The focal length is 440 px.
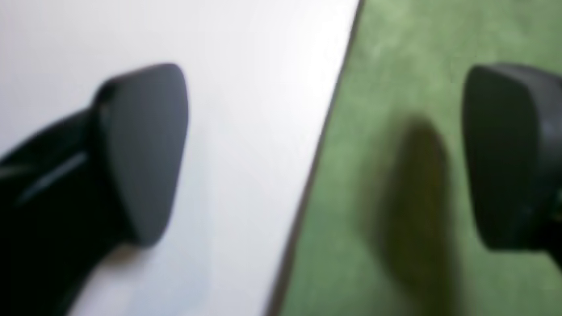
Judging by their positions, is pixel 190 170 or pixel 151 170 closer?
pixel 151 170

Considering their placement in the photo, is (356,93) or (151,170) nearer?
(151,170)

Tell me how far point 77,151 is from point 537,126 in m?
0.073

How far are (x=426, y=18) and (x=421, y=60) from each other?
0.016m

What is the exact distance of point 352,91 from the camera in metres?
0.137

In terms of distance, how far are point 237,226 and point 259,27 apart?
63mm

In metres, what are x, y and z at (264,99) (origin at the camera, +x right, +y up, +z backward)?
(-0.005, 0.018, -0.136)

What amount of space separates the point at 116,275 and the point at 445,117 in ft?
0.351

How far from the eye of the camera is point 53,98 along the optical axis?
13.6 centimetres

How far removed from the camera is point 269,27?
0.141 m

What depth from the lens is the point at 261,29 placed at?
0.141 meters

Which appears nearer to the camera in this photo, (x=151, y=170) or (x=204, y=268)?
(x=151, y=170)

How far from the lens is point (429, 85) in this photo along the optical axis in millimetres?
138

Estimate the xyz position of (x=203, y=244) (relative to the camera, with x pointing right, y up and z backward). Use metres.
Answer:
(-0.021, -0.024, -0.129)

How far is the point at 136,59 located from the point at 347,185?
0.075 metres

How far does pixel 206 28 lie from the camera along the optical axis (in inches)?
5.51

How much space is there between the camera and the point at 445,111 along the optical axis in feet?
0.447

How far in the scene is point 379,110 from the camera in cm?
13.6

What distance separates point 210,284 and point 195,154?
1.45 inches

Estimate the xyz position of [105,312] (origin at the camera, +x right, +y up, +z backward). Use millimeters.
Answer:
(-46, -41, -126)

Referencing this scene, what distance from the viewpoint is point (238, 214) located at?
0.131m
